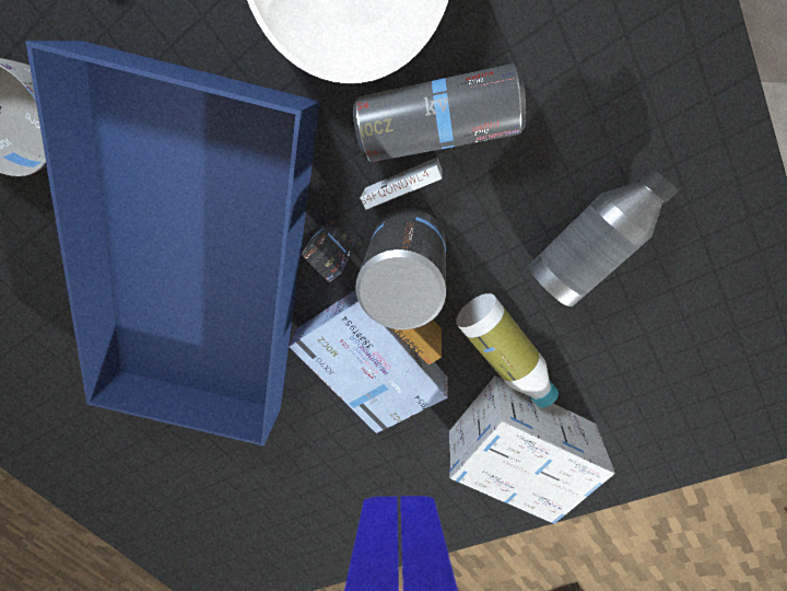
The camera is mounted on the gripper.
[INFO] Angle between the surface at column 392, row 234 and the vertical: 0 degrees
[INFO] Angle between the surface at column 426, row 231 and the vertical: 0 degrees
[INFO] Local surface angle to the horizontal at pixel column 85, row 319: 90 degrees
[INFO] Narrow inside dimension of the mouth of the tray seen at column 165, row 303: 208 mm
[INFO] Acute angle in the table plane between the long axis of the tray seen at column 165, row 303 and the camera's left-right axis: 77 degrees
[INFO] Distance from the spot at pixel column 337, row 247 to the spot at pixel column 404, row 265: 102 mm
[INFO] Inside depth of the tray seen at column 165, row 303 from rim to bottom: 59 mm
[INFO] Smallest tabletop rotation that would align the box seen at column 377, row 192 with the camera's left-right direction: 24 degrees
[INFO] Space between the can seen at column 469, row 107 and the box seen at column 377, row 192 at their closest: 12 mm
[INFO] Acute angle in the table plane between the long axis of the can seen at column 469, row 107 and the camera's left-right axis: 12 degrees
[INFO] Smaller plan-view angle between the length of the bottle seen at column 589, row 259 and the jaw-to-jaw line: 53 degrees
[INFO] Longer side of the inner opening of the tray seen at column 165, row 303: 377 mm
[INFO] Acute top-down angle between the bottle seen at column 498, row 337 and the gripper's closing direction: 52 degrees
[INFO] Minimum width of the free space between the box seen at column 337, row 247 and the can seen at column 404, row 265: 20 mm
